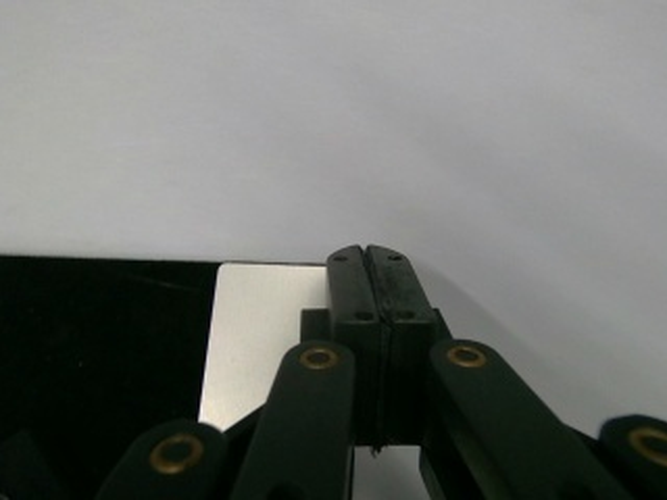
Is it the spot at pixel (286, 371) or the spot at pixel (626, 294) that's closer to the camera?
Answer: The spot at pixel (286, 371).
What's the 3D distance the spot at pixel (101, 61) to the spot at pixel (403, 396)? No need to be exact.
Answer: Approximately 156 mm.
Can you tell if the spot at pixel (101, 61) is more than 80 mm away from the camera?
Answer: Yes.
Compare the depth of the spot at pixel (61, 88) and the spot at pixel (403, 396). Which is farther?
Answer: The spot at pixel (61, 88).
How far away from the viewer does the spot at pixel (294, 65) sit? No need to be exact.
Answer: Approximately 157 mm.
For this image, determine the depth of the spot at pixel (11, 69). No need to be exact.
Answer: Approximately 161 mm.
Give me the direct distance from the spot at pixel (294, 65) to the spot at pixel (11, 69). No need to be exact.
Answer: Approximately 103 mm.
